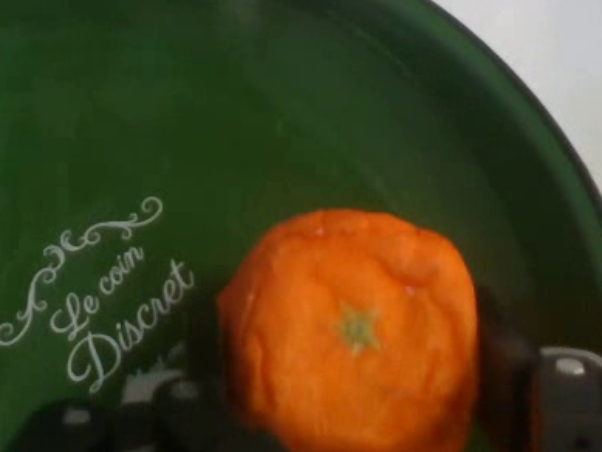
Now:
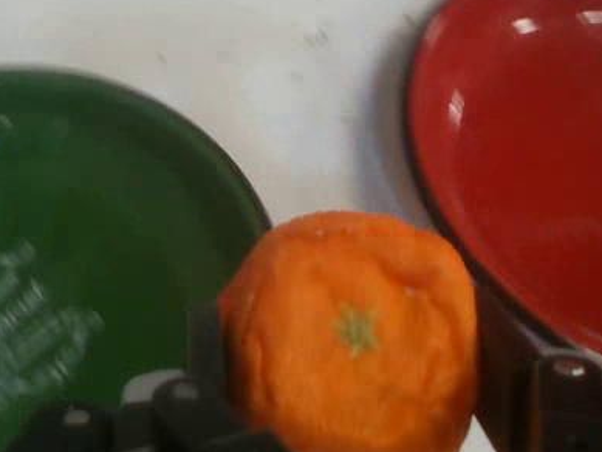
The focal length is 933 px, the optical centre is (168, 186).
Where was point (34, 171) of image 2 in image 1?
[154, 76]
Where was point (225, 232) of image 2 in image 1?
[486, 174]
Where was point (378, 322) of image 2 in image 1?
moved
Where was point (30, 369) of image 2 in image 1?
hidden
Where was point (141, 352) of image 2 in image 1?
hidden
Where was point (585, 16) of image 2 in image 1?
out of view
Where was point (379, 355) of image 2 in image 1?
moved
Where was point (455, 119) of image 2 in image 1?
out of view
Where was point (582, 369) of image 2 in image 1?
on the gripper
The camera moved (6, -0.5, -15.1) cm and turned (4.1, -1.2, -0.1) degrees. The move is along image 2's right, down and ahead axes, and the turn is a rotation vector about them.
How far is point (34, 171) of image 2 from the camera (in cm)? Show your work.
Match in image 1: (154, 76)
Lens distortion: small
Corrected for the turn = (154, 76) rotated by (-4.1, 1.2, 0.1) degrees = (174, 143)
Disparity in x = 174 − 34 = 140 px
Pixels from centre = 174 − 168 = 6 px
Depth = (focal length × move right − pixels from centre × move ahead) ÷ disparity = (933 × 6 − 6 × (-15.1)) ÷ 140 = (5598 − (-90.6)) ÷ 140 = 5688.6 ÷ 140 = 40.6 cm
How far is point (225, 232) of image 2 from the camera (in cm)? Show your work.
Match in image 1: (486, 174)
Lens distortion: small
Corrected for the turn = (486, 174) rotated by (-4.1, 1.2, 0.1) degrees = (508, 242)
Disparity in x = 508 − 225 = 283 px
Pixels from centre = 508 − 168 = 340 px
Depth = (focal length × move right − pixels from centre × move ahead) ÷ disparity = (933 × 6 − 340 × (-15.1)) ÷ 283 = (5598 − (-5134)) ÷ 283 = 10732 ÷ 283 = 37.9 cm
